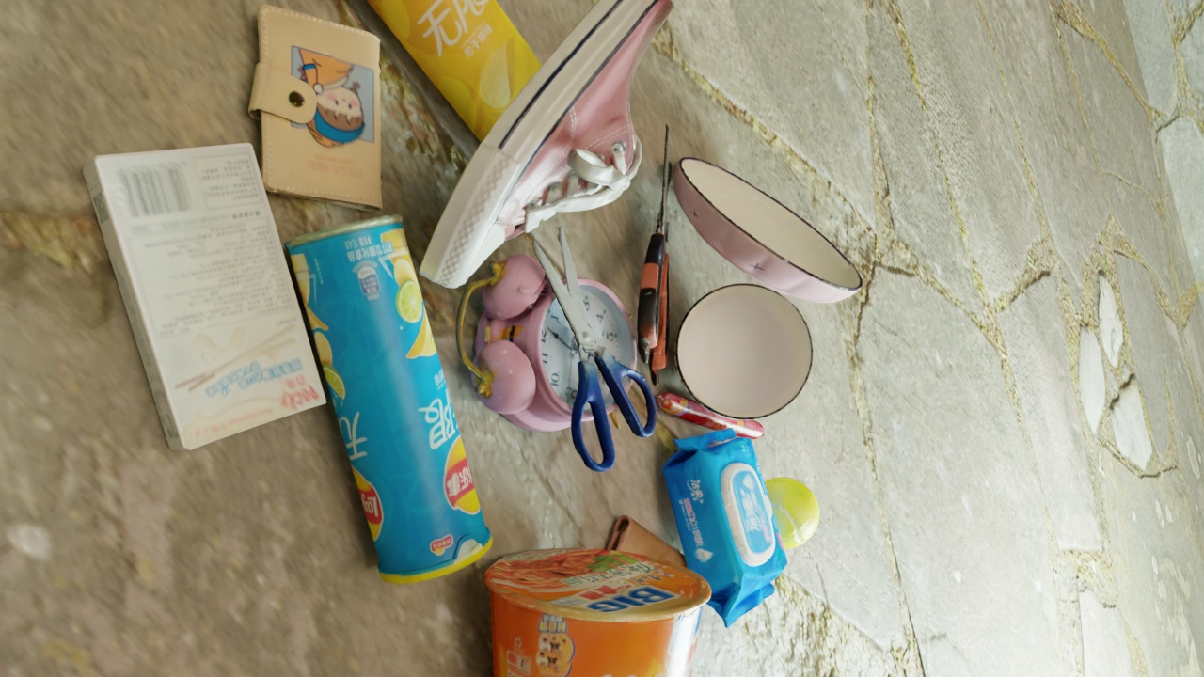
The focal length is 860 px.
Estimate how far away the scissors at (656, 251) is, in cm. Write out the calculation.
Edge pixels: (665, 127), (661, 370)
Real span parallel to the image plane ≈ 19.8 cm
Span in the image = sqrt((665 - 661)^2 + (370 - 127)^2) = 243 px
Depth = focal length * real span / span in the image = 860 * 19.8 / 243 = 70.1 cm
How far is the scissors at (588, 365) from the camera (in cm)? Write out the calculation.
Edge pixels: (560, 228), (610, 469)
Real span parallel to the image plane ≈ 16.9 cm
Span in the image = sqrt((610 - 560)^2 + (469 - 228)^2) = 246 px
Depth = focal length * real span / span in the image = 860 * 16.9 / 246 = 59.1 cm
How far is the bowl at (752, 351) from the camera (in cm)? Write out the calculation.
Edge pixels: (675, 351), (813, 351)
Real span parallel to the image plane ≈ 12.0 cm
Span in the image = 813 - 675 = 138 px
Depth = focal length * real span / span in the image = 860 * 12.0 / 138 = 74.8 cm
